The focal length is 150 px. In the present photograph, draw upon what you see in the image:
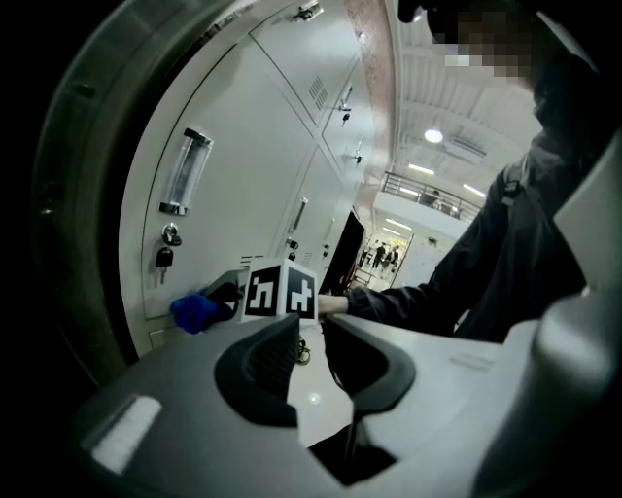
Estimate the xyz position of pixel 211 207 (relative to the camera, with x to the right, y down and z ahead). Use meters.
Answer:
(-0.147, -0.057, 0.188)

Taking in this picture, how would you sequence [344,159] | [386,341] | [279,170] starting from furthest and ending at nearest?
[344,159], [279,170], [386,341]

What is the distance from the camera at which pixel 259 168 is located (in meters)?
0.233

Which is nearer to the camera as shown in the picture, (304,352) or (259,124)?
(259,124)

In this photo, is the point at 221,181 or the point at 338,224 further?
the point at 338,224

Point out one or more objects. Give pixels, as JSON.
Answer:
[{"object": "bright corridor", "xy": [389, 254]}, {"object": "dark sleeve", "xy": [418, 298]}]

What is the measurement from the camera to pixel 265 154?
23.1cm

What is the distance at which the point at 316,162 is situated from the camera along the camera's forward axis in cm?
37.8

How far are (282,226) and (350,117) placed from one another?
488 mm

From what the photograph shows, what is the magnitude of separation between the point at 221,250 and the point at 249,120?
218 millimetres

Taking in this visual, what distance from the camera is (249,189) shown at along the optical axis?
23.4 cm

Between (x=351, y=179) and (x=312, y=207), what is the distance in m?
0.367

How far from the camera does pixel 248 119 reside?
17.2 centimetres

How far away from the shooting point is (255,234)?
288 mm

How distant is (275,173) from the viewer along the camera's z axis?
0.271 m

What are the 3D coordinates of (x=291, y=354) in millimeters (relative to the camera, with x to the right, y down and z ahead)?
(-14, 73, 85)

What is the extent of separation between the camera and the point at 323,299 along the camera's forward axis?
0.215 m

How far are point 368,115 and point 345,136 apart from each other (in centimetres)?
35.1
